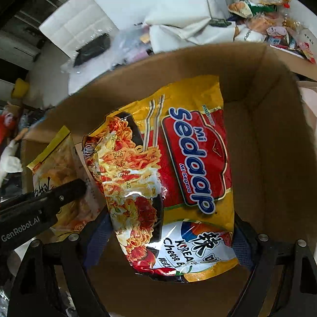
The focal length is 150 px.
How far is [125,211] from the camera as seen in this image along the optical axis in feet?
0.296

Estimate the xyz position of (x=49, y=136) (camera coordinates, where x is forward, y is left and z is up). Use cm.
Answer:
(19.1, 17.2, 3.7)

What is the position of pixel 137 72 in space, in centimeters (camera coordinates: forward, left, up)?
(11.1, 1.8, 7.2)

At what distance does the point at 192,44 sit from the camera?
51.3 centimetres

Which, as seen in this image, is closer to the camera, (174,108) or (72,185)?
(174,108)

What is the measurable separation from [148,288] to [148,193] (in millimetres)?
176

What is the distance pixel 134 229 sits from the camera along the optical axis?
0.089 meters

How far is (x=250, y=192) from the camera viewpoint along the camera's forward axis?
0.159 metres

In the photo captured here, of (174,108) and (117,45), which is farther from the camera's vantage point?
(117,45)

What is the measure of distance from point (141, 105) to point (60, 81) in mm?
1091

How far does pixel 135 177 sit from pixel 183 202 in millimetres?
31

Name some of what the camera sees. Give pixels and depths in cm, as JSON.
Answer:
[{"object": "snack bag", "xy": [57, 176], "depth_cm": 12.9}]

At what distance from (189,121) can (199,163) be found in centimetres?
2.4

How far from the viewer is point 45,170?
0.409 ft

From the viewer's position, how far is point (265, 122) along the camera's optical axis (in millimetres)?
127

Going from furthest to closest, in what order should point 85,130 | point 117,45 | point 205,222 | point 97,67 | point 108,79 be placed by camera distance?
1. point 97,67
2. point 117,45
3. point 85,130
4. point 108,79
5. point 205,222

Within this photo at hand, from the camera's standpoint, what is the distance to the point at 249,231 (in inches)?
2.78

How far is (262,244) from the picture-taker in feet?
0.187
